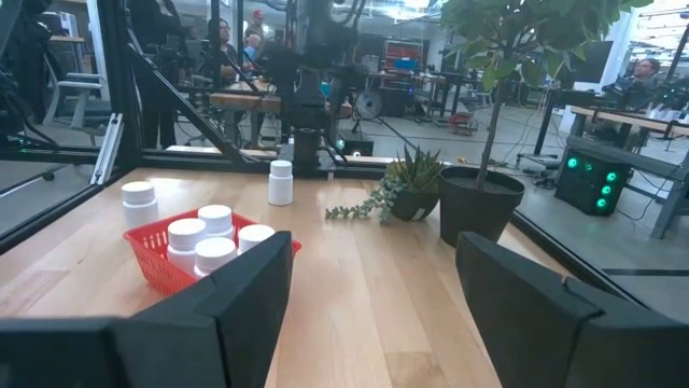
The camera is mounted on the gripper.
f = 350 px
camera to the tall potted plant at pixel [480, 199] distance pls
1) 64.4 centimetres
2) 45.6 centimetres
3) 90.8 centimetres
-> 2
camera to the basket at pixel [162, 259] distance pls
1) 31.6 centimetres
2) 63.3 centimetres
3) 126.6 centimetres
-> 1
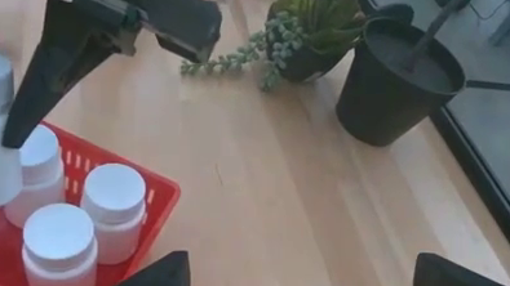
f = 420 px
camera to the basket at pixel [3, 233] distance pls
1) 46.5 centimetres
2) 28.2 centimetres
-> 2
